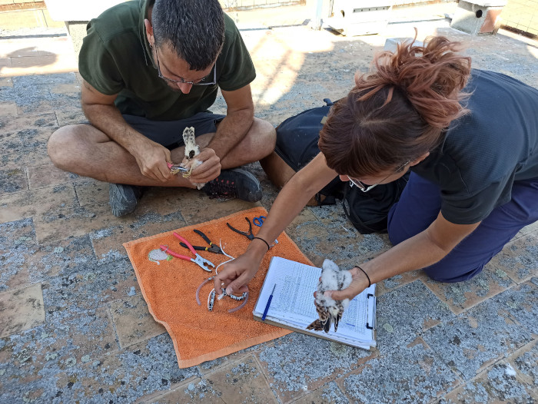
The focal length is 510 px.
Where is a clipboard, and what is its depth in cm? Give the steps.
Pixel: (312, 286)
Edges: (261, 287), (375, 330)
Span in the image = sqrt((375 - 261)**2 + (330 - 287)**2) = 122 px
Real span ~ 28.8 cm
Depth = focal length * real span / span in the image = 510 * 28.8 / 122 = 120.4 cm
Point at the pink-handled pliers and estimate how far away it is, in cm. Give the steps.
Pixel: (194, 259)
Edges: (161, 245), (214, 267)
Span in the image = sqrt((214 - 161)**2 + (267 - 245)**2) = 57 px
Real span ~ 14.8 cm
Depth = focal length * real span / span in the image = 510 * 14.8 / 57 = 132.4 cm
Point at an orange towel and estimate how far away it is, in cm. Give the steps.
Pixel: (187, 278)
Edges: (188, 227), (220, 356)
Span in the image = sqrt((220 - 188)**2 + (356 - 227)**2) = 133 px
Real span ~ 32.0 cm
Depth = focal length * real span / span in the image = 510 * 32.0 / 133 = 122.7 cm
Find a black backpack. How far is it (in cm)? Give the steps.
Pixel: (351, 197)
Edges: (283, 121), (385, 232)
Span in the image = sqrt((385 - 283)**2 + (232 - 121)**2) = 151 px
Real span ~ 46.4 cm
Depth = focal length * real span / span in the image = 510 * 46.4 / 151 = 156.7 cm
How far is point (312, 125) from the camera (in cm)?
162.7
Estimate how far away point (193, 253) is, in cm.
135.5
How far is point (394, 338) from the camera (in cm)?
119.4
